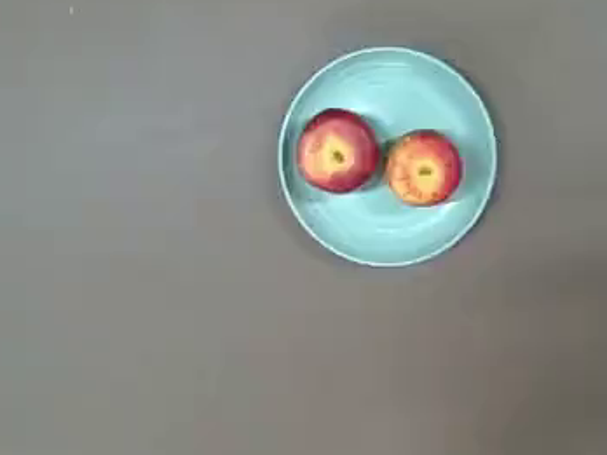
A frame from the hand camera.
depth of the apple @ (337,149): 57.3 centimetres.
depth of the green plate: 62.8 centimetres.
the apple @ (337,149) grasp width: 7.0 centimetres.
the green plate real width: 20.2 centimetres.
